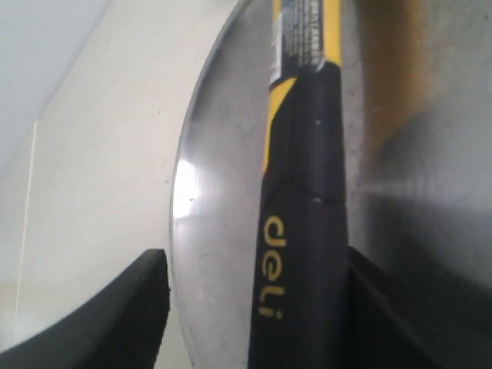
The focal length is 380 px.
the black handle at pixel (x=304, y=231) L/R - Right
